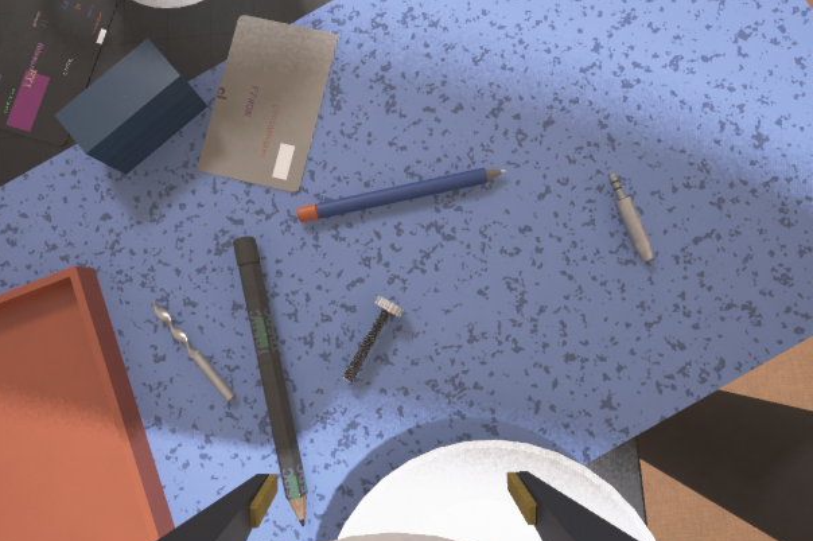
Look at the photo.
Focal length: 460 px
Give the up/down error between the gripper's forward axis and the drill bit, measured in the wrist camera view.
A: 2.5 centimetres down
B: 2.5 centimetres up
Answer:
B: 2.5 centimetres up
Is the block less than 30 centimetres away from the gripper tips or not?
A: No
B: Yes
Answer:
B: Yes
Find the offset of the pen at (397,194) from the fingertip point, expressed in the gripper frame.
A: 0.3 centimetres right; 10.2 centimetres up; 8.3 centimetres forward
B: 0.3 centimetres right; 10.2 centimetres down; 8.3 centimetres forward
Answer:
A: 0.3 centimetres right; 10.2 centimetres up; 8.3 centimetres forward
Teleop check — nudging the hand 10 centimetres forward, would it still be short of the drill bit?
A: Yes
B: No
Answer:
B: No
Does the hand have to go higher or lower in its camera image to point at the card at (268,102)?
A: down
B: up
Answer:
B: up
